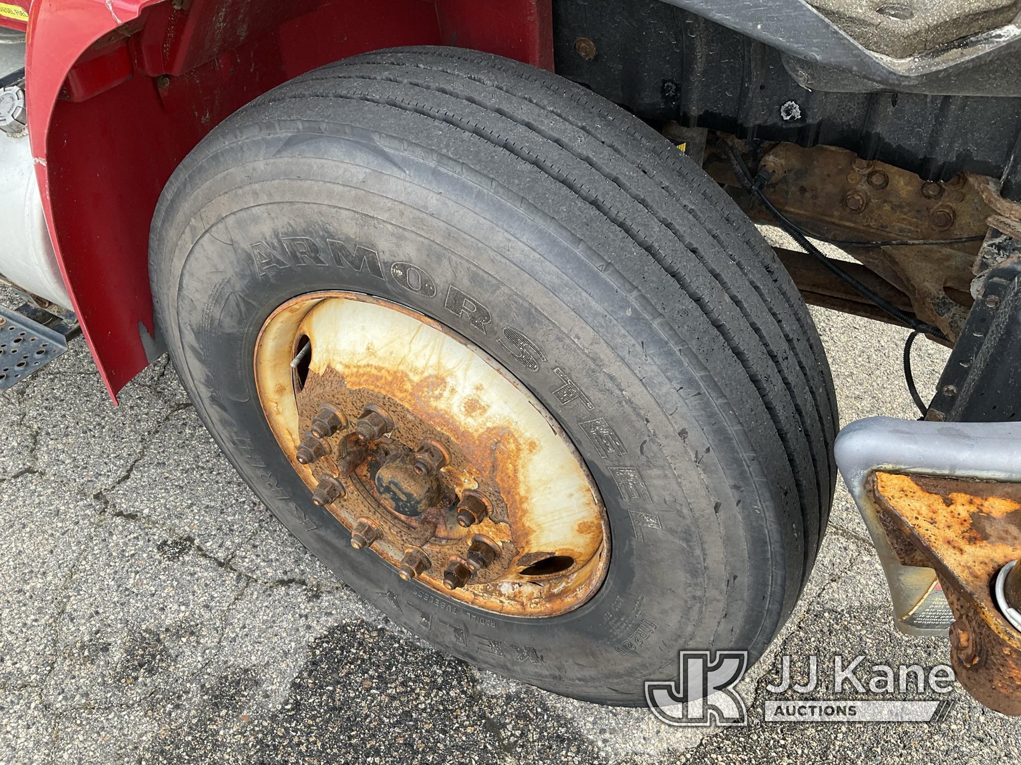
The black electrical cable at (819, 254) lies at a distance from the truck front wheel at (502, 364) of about 2.6 ft.
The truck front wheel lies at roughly 5.1 ft from the camera.
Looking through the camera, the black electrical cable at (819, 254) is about 6.8 ft away.
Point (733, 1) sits 4.2 ft from the camera.
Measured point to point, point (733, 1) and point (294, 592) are 4.5 ft apart.
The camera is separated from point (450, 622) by 6.5 ft.
